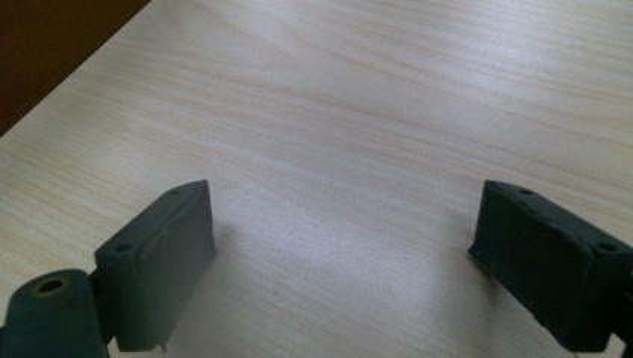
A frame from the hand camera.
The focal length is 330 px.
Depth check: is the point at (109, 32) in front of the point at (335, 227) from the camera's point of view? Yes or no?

no

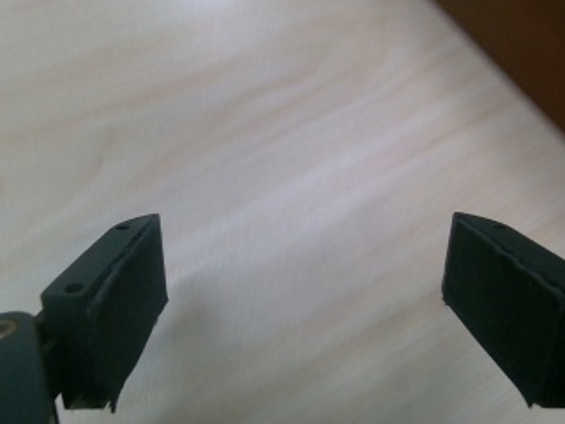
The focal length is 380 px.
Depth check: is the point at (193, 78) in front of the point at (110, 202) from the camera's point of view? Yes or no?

no

